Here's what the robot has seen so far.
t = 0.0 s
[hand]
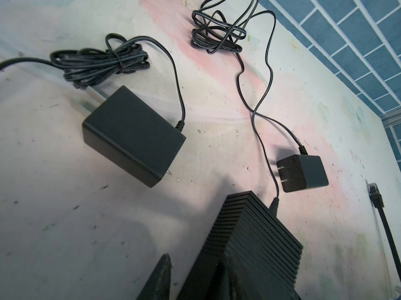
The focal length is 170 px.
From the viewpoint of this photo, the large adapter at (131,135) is 9.5 cm away.
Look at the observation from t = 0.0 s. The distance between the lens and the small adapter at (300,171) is 17.4 cm.
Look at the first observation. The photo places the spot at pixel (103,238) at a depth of 9.2 cm.
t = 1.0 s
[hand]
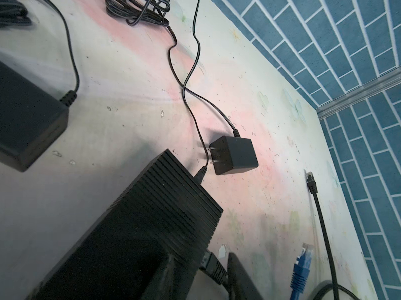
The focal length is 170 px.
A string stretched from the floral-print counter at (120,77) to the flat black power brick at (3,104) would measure 8.7 cm.
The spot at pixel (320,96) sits 62.8 cm from the camera.
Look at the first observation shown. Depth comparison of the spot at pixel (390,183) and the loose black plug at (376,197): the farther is the spot at pixel (390,183).
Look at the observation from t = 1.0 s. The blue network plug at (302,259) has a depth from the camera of 16.9 cm.
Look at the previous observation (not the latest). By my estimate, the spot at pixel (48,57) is 11.2 cm from the camera.
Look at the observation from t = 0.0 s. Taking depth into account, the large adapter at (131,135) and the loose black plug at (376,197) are 42.5 cm apart.
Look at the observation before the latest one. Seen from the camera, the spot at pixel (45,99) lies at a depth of 10.3 cm.
